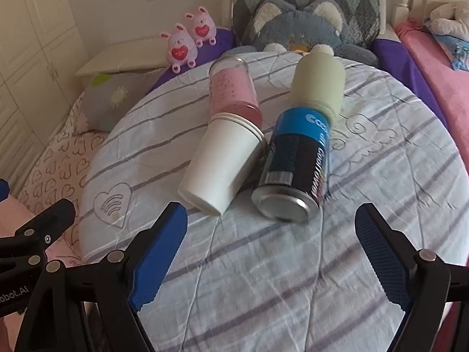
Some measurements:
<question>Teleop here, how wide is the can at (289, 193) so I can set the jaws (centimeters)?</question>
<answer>5.9</answer>
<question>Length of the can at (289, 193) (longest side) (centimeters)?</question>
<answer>12.2</answer>
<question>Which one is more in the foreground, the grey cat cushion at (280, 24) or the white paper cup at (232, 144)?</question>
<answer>white paper cup</answer>
